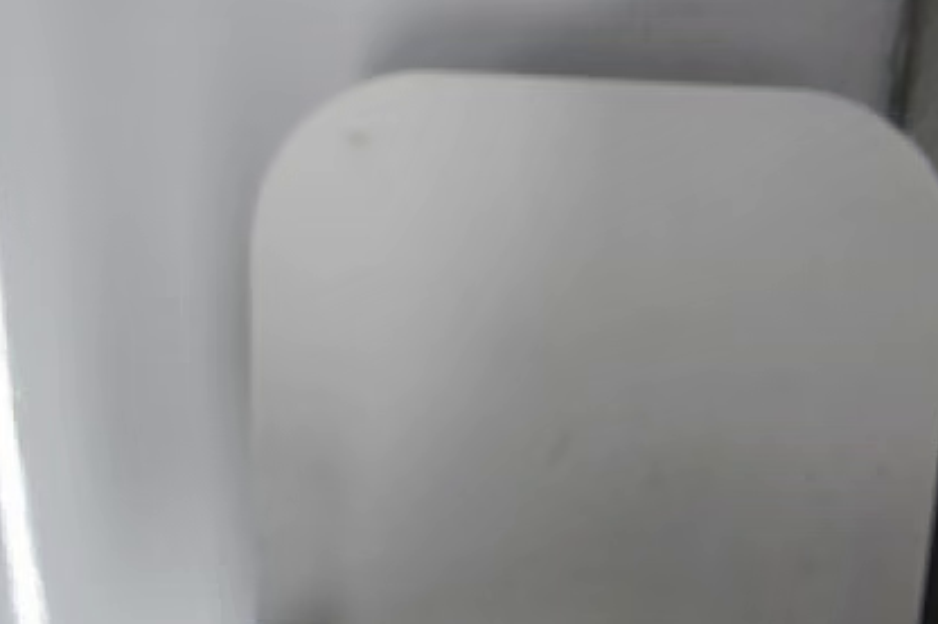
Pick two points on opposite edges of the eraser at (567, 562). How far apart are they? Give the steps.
Actual span ≈ 6.1 cm
Endpoints: (262, 562), (925, 562)
Apparent span = 925 − 262 = 663 px
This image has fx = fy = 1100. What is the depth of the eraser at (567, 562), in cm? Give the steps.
Depth = focal length × actual span ÷ apparent span = 1100 × 6.1 ÷ 663 = 10.1 cm
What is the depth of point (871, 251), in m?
0.094
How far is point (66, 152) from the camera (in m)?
0.130
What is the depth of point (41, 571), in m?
0.146
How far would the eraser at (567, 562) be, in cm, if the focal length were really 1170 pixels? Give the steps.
Depth = focal length × actual span ÷ apparent span = 1170 × 6.1 ÷ 663 = 10.8 cm
